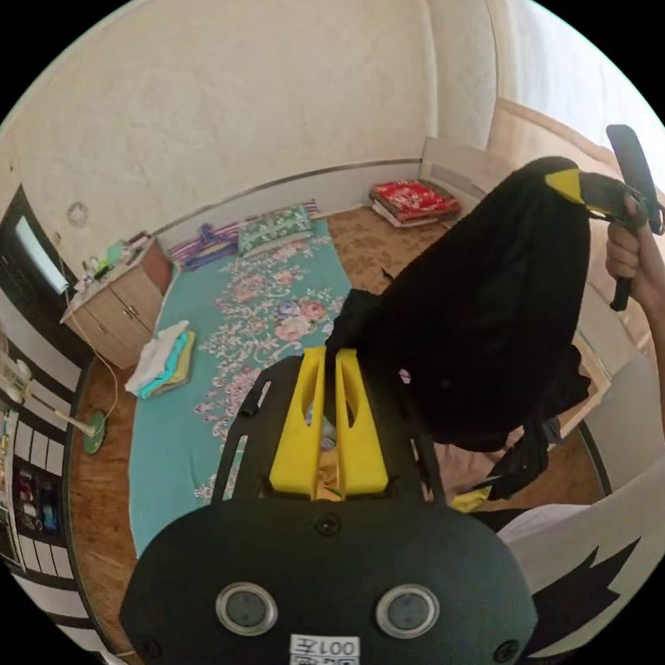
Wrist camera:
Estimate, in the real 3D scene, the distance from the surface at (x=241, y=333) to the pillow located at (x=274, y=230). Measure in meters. 1.08
